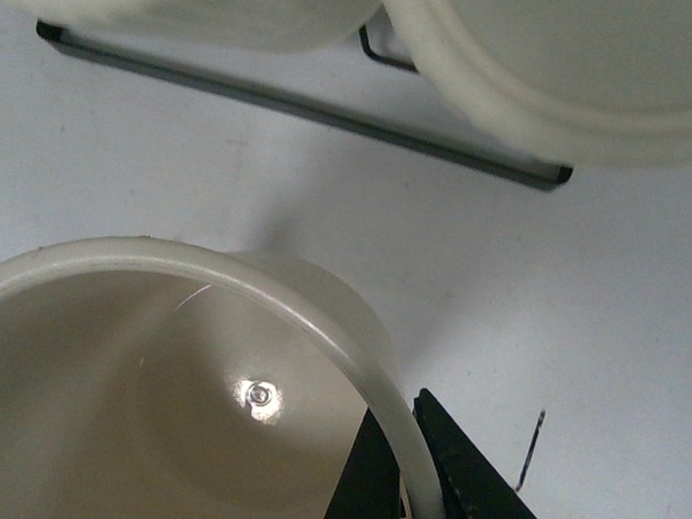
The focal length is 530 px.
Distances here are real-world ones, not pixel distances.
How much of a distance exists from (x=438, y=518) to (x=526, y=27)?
0.066 metres

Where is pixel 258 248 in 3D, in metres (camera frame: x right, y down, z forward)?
(-0.035, -0.004, 0.213)

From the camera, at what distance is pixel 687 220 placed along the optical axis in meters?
0.207

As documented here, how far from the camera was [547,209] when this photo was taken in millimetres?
210

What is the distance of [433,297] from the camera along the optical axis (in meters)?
0.210

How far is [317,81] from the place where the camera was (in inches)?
8.32

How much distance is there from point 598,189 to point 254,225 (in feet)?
0.447

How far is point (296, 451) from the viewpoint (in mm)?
156

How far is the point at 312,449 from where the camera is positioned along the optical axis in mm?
156

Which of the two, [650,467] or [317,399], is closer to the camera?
[317,399]

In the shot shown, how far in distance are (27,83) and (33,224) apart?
0.060 m

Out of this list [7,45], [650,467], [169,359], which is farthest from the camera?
[7,45]

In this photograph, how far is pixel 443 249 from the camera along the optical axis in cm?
21.1

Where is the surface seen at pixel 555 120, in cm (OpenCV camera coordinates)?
(2.8, -1.8, 7.1)

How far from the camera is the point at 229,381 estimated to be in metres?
0.158

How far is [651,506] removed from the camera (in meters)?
0.202

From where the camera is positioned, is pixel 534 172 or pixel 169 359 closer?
pixel 169 359

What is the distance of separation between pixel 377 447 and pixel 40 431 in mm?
81

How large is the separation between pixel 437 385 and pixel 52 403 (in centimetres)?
13.8

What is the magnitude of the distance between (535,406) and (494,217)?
7.6 cm

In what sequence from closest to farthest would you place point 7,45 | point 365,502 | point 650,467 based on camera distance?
point 365,502, point 650,467, point 7,45

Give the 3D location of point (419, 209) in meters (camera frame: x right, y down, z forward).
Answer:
(0.029, -0.020, 0.212)
